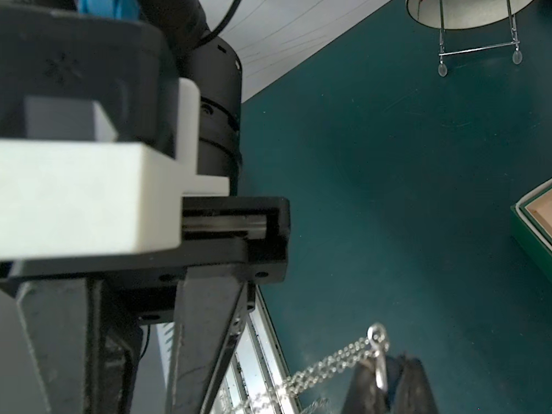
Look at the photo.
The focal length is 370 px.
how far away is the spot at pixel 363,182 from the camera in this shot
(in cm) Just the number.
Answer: 50.7
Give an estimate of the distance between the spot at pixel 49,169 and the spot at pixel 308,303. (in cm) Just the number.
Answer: 40.3
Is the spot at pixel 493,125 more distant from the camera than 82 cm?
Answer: No
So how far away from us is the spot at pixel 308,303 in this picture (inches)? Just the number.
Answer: 18.2
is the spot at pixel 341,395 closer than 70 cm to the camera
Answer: Yes
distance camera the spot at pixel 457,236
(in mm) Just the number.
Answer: 402
